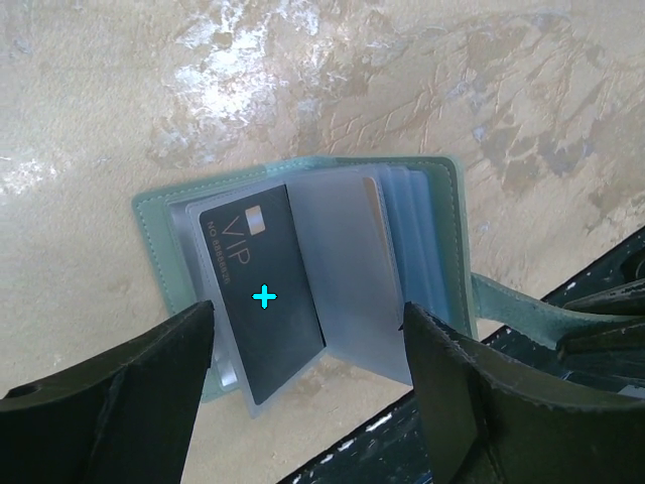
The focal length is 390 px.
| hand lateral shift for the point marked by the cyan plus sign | Left 20 millimetres |
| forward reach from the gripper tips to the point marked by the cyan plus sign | 16 millimetres |
